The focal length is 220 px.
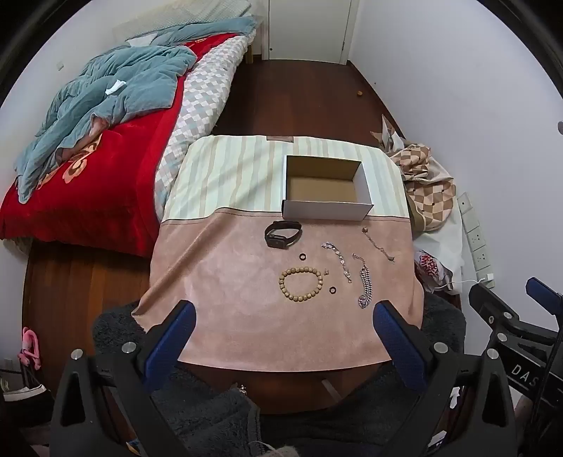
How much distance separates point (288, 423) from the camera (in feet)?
0.883

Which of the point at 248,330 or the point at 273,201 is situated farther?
the point at 273,201

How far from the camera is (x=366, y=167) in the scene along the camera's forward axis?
0.529 meters

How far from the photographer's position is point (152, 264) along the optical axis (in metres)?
0.407

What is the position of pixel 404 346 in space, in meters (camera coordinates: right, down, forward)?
(0.053, 0.047, 0.076)

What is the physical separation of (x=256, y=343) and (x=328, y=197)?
348mm

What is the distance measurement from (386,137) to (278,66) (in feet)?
5.035

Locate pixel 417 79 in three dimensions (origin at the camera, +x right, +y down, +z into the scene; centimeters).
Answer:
(81.5, -96.5, 84.0)

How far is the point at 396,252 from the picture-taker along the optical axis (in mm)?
438

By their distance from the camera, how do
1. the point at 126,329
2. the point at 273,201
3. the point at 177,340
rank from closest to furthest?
the point at 177,340 < the point at 126,329 < the point at 273,201

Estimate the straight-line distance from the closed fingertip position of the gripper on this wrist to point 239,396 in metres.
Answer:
0.251

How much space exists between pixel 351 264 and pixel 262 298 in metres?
0.191

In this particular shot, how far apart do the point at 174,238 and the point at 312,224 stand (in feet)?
0.992

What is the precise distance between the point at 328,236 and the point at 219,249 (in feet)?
0.750

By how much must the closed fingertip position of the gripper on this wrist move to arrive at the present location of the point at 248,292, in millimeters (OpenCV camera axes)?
(-66, 66, 265)

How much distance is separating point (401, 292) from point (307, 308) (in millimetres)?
208

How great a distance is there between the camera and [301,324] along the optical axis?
1.230 feet

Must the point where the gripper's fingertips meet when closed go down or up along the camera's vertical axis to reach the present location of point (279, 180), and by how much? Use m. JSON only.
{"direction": "up", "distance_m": 0.171}

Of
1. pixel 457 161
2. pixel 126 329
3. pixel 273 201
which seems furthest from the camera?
pixel 457 161

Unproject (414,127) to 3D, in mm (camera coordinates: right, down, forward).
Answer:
(818, -690, 1029)

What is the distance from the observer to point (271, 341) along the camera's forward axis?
1.184 feet

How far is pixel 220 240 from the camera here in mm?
430

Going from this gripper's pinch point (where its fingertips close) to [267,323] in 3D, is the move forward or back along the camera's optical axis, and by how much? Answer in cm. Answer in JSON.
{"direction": "forward", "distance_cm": 24.4}

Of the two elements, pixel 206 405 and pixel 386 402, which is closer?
pixel 206 405

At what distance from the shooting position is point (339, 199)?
48.4cm

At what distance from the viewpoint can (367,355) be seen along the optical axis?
1.150 feet

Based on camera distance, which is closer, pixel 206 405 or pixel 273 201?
pixel 206 405
